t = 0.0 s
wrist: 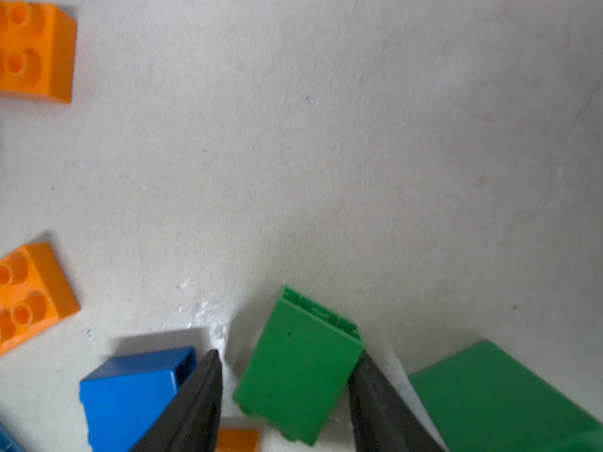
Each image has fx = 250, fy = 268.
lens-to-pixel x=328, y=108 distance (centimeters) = 9.4
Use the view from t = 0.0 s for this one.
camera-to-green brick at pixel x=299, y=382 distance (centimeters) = 8.6
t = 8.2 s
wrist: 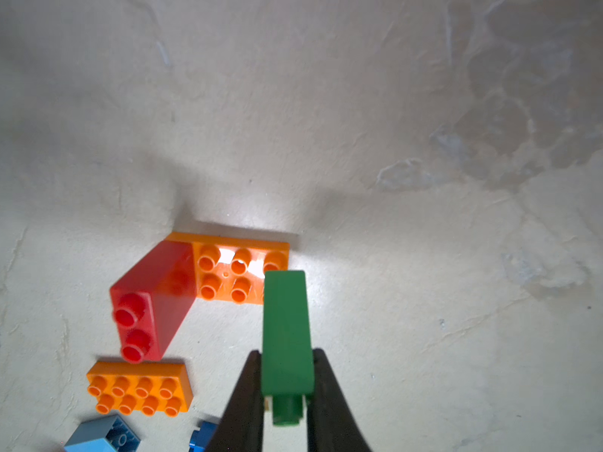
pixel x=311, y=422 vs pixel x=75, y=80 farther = pixel x=75, y=80
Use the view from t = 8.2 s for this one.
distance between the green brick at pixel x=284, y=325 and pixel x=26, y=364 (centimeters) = 21.8
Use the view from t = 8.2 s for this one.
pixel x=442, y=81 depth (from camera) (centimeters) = 10.9
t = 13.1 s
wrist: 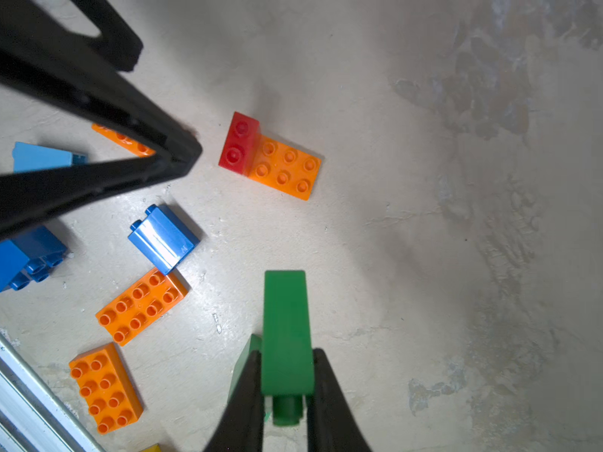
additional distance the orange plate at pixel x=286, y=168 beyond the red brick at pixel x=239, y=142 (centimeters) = 3.9
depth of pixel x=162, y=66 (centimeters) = 18.3
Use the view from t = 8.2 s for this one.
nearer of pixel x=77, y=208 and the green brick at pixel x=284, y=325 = green brick at pixel x=284, y=325
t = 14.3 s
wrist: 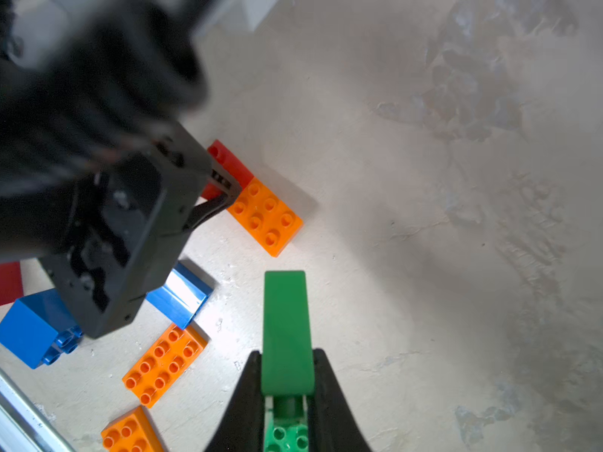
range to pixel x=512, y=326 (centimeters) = 22.0
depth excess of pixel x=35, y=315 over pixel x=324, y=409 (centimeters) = 10.0
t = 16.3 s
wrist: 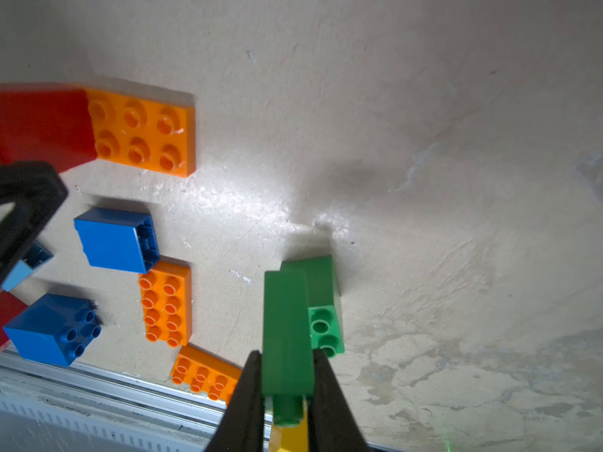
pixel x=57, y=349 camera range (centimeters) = 16.7
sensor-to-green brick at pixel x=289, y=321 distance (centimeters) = 8.4
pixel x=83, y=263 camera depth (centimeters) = 17.3
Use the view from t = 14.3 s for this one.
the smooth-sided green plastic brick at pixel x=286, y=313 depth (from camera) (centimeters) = 9.0
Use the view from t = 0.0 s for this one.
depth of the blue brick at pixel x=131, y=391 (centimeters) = 8.9
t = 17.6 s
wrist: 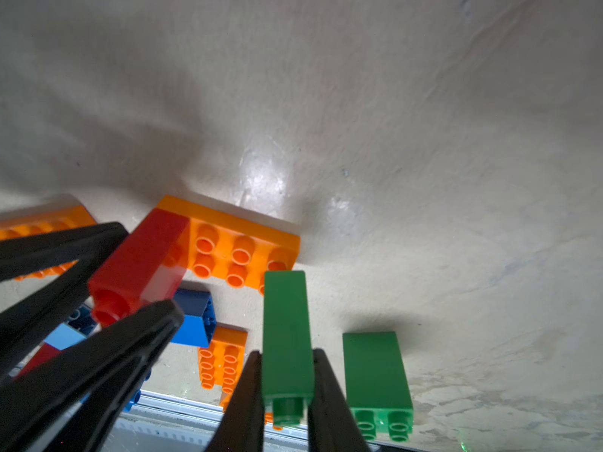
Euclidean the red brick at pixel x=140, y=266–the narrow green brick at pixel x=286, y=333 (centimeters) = 5.6
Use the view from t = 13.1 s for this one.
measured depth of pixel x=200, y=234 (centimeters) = 20.0
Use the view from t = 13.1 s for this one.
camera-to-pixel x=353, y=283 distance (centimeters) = 22.0
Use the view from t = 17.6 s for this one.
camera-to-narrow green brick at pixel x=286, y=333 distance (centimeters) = 8.2
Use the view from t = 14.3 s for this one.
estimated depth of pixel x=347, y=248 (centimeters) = 21.2
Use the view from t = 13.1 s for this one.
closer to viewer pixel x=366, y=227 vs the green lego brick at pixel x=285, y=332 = green lego brick at pixel x=285, y=332
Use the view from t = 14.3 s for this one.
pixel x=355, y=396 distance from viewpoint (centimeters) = 21.3
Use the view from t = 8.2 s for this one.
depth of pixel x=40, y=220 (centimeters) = 13.2
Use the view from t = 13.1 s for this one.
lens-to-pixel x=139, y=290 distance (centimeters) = 18.6
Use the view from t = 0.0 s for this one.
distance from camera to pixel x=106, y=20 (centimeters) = 9.5
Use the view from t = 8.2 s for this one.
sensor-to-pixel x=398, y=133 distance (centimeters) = 11.6
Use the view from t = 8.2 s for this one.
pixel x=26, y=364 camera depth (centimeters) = 17.1
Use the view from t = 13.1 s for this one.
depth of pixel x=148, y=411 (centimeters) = 21.2
